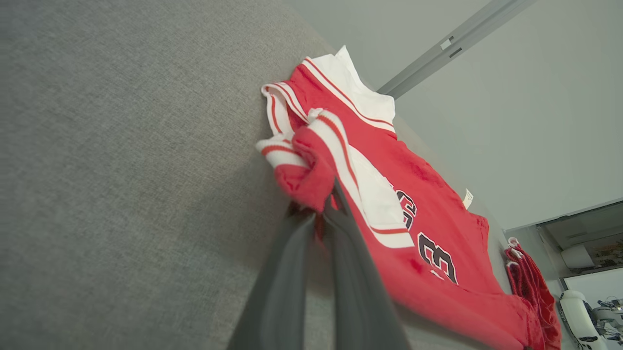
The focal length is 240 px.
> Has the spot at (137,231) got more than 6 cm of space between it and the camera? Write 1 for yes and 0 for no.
1
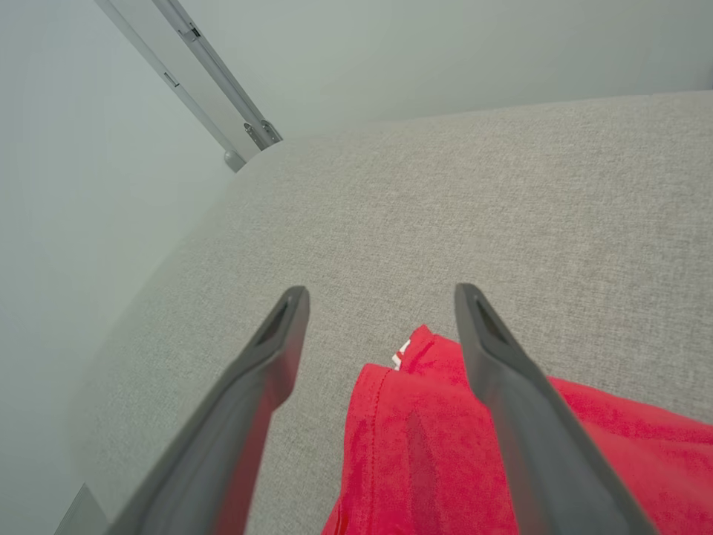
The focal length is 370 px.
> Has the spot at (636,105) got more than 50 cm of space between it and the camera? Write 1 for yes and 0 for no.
0
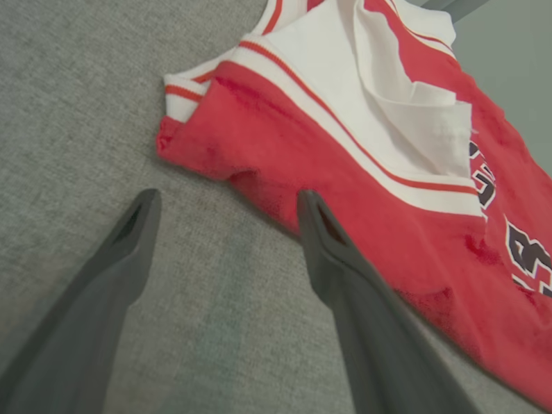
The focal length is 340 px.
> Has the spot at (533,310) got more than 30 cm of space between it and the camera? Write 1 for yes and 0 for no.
0
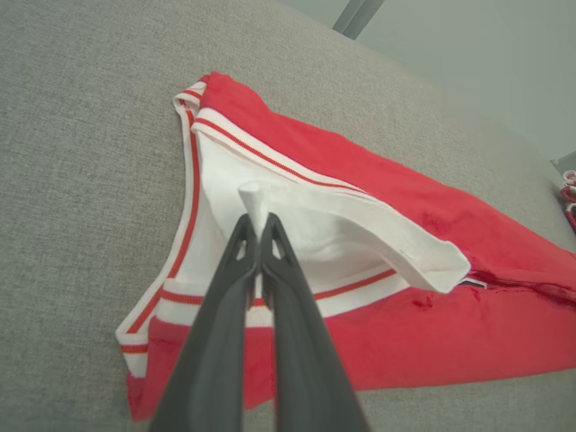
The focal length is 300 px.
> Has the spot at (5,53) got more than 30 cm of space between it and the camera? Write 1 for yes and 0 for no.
0
